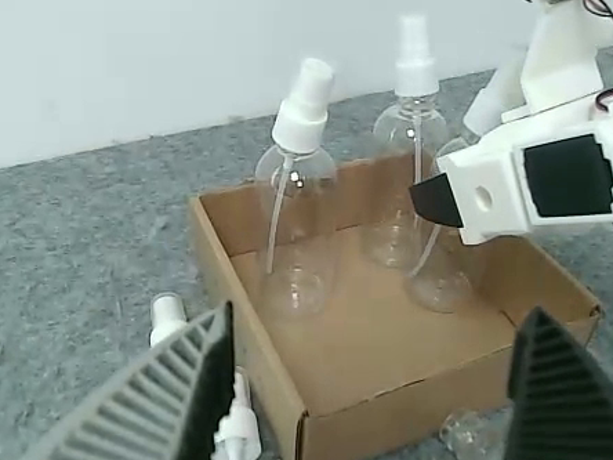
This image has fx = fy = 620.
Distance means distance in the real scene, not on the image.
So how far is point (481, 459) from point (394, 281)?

14.1 cm

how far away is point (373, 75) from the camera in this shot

66.0 cm.

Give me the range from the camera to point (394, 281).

It's about 43.2 cm away.

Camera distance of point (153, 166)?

53.8 cm or so.

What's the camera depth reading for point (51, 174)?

The camera is 52.5 cm from point (51, 174).

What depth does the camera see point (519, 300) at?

39.7 cm from the camera.

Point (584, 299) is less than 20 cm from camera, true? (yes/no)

no

